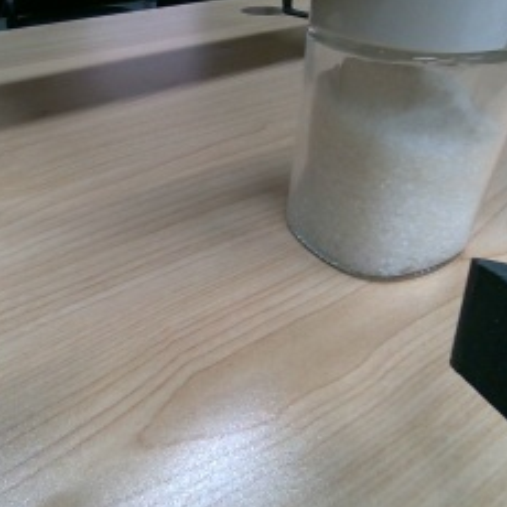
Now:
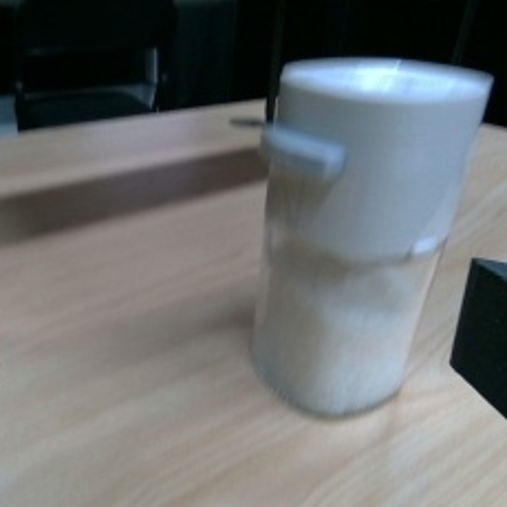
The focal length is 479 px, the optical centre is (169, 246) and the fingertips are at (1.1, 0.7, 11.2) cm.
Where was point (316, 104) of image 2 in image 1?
out of view
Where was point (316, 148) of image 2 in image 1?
out of view
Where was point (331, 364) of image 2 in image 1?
[391, 211]
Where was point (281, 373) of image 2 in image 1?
[326, 233]
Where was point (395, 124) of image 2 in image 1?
out of view
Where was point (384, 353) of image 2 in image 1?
[456, 195]
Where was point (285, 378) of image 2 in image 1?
[331, 237]
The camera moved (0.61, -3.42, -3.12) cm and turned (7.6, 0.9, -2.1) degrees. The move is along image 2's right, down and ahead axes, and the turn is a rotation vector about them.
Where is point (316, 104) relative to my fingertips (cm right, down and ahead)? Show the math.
In image 1: out of view, so can't triangulate
Depth by eye ≈ 15.6 cm
Right of the camera = (x - centre x) · depth / focal length = (316 - 169) · 15.6 / 479 = 4.8 cm
Down from the camera = (y - centre y) · depth / focal length = (104 - 246) · 15.6 / 479 = -4.6 cm
From the fingertips = (right, down, depth) - fingertips = (4.8, -4.6, 15.6) - (1.1, 0.7, 11.2) = (3.7, -5.3, 4.4) cm
Would the fingertips close on that exact spot? no
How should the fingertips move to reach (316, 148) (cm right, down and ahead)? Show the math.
In image 1: out of view, so can't triangulate
Depth by eye ≈ 15.5 cm
Right of the camera = (x - centre x) · depth / focal length = (316 - 169) · 15.5 / 479 = 4.8 cm
Down from the camera = (y - centre y) · depth / focal length = (148 - 246) · 15.5 / 479 = -3.2 cm
From the fingertips = (right, down, depth) - fingertips = (4.8, -3.2, 15.5) - (1.1, 0.7, 11.2) = (3.7, -3.9, 4.3) cm
Would the fingertips close on that exact spot? no
